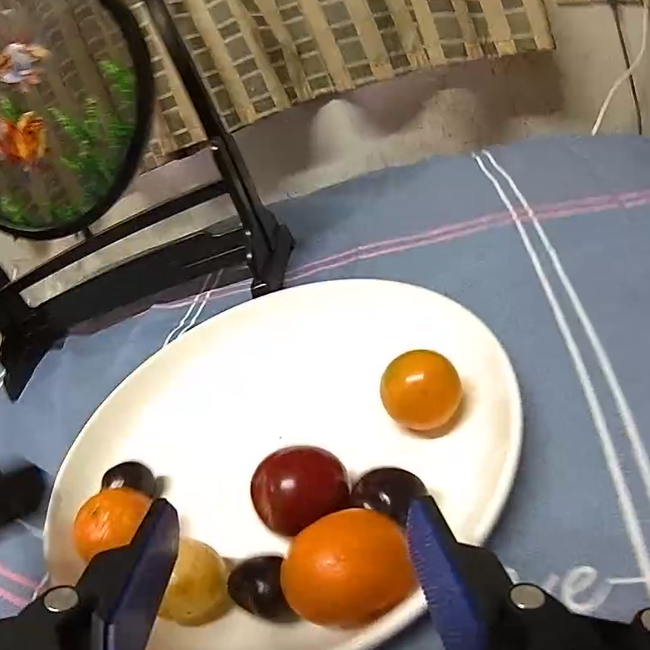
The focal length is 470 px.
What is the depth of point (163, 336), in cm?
42.5
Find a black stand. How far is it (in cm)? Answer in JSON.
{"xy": [45, 105], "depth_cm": 33.6}
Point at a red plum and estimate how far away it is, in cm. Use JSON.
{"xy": [300, 489], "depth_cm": 17.7}
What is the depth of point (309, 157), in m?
0.968
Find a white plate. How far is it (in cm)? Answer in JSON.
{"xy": [273, 371], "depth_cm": 29.9}
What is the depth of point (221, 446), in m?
0.270
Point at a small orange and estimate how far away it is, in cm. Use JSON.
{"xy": [421, 390], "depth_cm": 20.2}
